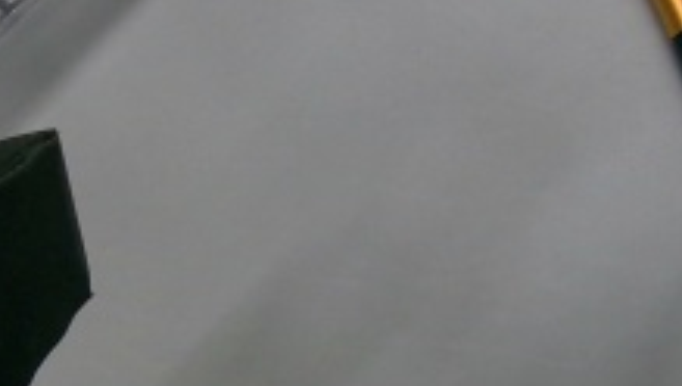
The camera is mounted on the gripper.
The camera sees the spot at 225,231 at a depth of sixteen centimetres.
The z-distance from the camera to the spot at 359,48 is seventeen centimetres.
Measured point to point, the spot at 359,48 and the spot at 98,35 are seven centimetres apart.
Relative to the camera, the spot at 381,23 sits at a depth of seventeen centimetres.
